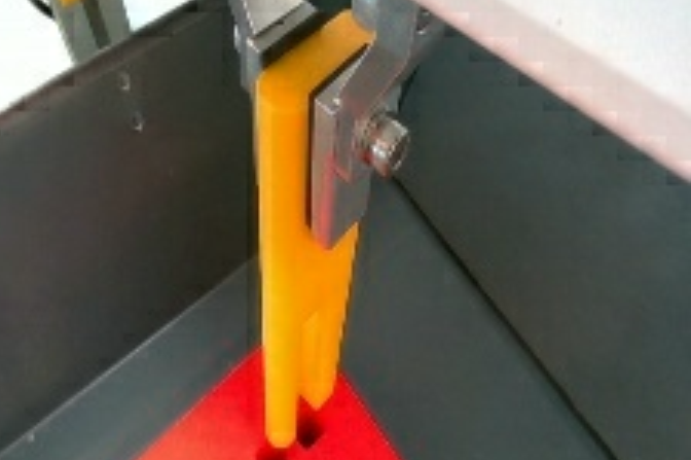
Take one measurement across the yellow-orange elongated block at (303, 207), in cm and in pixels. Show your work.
Actual size ≈ 14.9 cm
Opposite edges: (289, 443), (314, 34)
Size in pixels = √((314 − 289)² + (443 − 34)²) = 410 px
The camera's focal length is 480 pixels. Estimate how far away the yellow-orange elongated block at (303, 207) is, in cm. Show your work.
Distance = focal length × actual size ÷ size in pixels = 480 × 14.9 ÷ 410 = 17.4 cm
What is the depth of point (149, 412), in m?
0.331
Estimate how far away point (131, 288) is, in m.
0.328
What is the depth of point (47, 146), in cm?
25.9
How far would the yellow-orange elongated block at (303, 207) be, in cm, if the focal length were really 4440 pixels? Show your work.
Distance = focal length × actual size ÷ size in pixels = 4440 × 14.9 ÷ 410 = 161.4 cm
